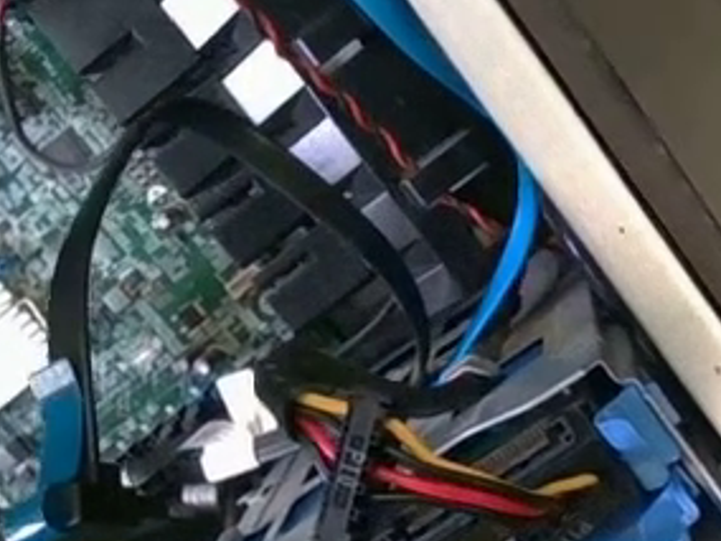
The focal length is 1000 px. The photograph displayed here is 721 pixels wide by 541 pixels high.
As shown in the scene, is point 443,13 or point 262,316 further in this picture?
point 262,316

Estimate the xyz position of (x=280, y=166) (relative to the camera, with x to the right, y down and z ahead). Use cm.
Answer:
(-1.5, -2.0, 20.2)

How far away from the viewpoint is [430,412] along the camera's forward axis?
0.622ft

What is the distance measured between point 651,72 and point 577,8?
0.014m

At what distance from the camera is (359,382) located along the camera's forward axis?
148 millimetres

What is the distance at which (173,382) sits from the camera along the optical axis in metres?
0.337

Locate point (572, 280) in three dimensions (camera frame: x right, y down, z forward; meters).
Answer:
(0.050, 0.002, 0.235)

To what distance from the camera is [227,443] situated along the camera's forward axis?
10.82 inches

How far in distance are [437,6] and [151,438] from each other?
220 millimetres

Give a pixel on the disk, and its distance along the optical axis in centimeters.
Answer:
[615,486], 16.3 centimeters

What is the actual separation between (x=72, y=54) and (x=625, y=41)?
0.139m

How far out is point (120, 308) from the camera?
33.2 centimetres

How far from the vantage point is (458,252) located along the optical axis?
8.85 inches

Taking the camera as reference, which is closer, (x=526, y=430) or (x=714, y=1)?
(x=714, y=1)

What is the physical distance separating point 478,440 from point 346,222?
0.167 feet

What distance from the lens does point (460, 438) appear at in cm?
18.9

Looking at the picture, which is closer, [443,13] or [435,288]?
[443,13]

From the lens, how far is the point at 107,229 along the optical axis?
1.079 ft
